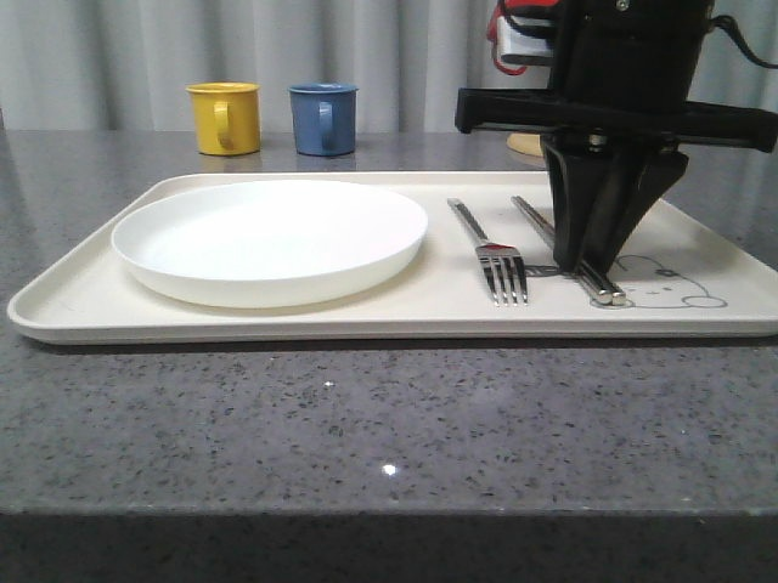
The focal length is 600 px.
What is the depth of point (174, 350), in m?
0.27
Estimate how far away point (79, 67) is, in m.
0.75
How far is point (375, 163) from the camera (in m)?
0.79
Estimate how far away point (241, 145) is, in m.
0.63
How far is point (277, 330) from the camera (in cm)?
26.0
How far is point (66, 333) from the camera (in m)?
0.26
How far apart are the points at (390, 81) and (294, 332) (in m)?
0.57
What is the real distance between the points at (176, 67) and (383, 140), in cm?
27.1
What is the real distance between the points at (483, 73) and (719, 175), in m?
0.38
